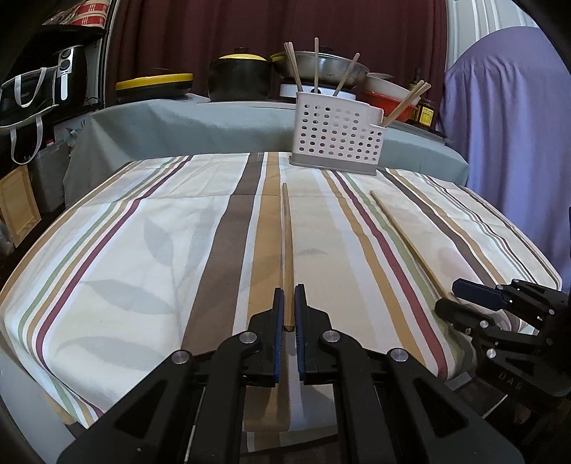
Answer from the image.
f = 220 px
Operator: Could you tell me how far apart the white perforated utensil holder at column 337, row 143 and the metal wok at column 328, row 68 really are, in millimetres?
Robot: 305 mm.
Operator: is the grey-covered counter at column 214, row 118 nearer to camera compared to the spot at pixel column 336, row 326
Answer yes or no.
Robot: No.
Operator: The spot at pixel column 266, row 53 is how far from the camera, in millimetres?
Robot: 761 mm.
Operator: What's the distance to the yellow lid at column 242, row 56 from the camera position, in millimetres?
Robot: 483 mm.
Operator: ok so the spot at pixel column 314, row 369 and the wooden chopstick at column 287, row 250, which one is further away from the camera in this shot
Robot: The wooden chopstick at column 287, row 250.
Operator: How far is the spot at pixel column 308, row 84 from me, looking through this camera, in millimetres?
Robot: 514 mm.
Operator: I'd like to know the distance between the yellow lid at column 242, row 56 and the wooden chopstick at column 287, row 250. [millimetres]
Robot: 656 mm.
Operator: How do the white perforated utensil holder at column 337, row 143 and the metal wok at column 328, row 68 compare, which is closer to the camera?
Robot: The white perforated utensil holder.
